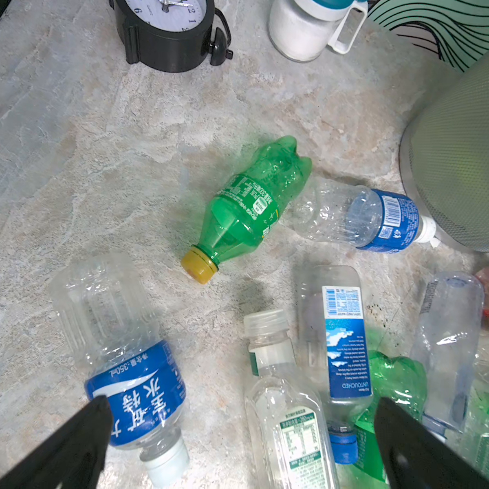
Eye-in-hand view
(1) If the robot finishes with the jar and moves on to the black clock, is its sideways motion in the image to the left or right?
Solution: left
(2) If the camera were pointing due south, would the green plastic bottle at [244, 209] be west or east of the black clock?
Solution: west
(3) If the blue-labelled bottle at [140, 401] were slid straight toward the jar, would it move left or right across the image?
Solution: right
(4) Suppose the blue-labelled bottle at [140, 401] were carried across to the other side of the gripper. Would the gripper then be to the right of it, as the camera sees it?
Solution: no
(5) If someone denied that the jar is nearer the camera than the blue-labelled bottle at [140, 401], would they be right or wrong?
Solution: right
